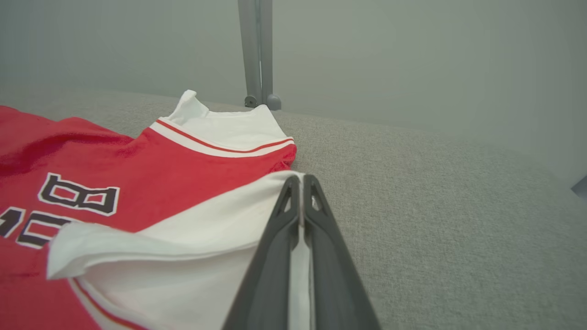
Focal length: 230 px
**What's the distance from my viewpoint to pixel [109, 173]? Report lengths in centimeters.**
About 18.9 centimeters.

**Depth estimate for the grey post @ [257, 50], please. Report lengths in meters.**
I'd say 0.515 meters.

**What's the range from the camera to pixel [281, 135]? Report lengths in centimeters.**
About 24.2 centimeters from the camera.

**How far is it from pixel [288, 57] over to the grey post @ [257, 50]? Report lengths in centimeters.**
I'd say 7.4 centimeters.

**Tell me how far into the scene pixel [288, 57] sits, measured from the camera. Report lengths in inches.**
Depth: 20.4 inches.

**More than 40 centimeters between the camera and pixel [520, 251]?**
No.

